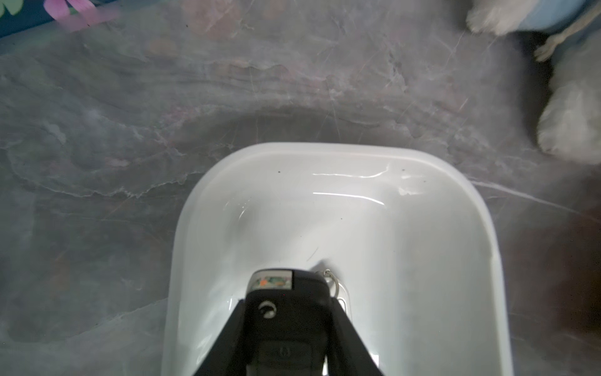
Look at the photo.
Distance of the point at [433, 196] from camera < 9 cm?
No
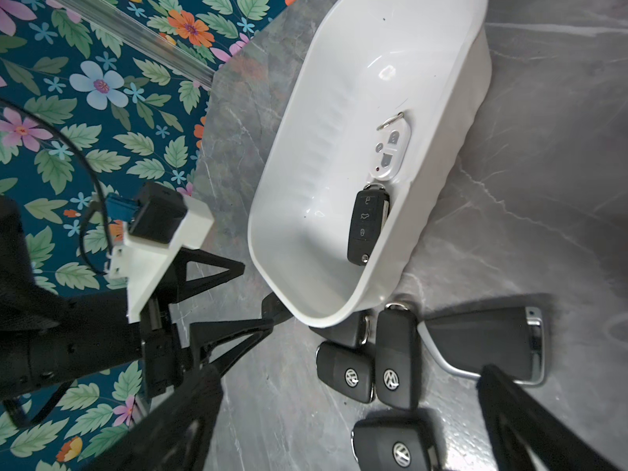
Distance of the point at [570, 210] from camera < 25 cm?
Yes
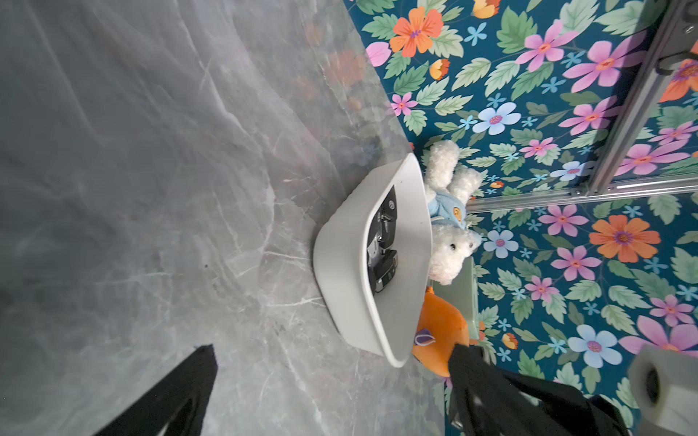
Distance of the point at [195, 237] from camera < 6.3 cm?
No
